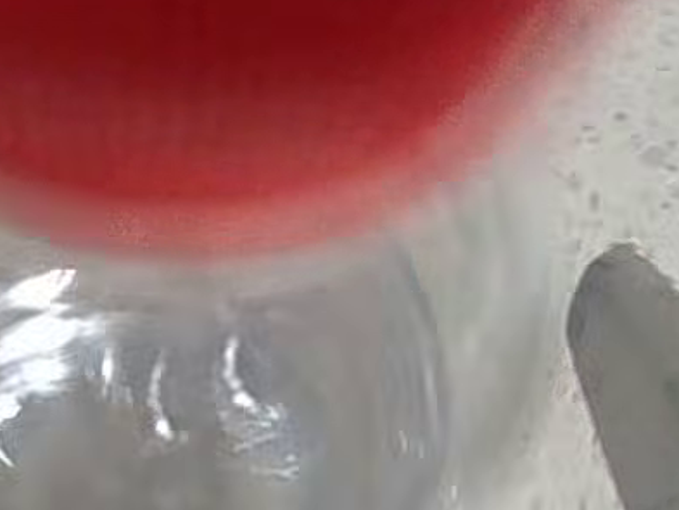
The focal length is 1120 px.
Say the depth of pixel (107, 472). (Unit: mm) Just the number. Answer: 219
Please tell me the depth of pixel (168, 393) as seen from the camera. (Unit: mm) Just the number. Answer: 225
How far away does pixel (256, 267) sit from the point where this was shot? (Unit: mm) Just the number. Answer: 242
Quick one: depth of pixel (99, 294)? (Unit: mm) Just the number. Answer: 214
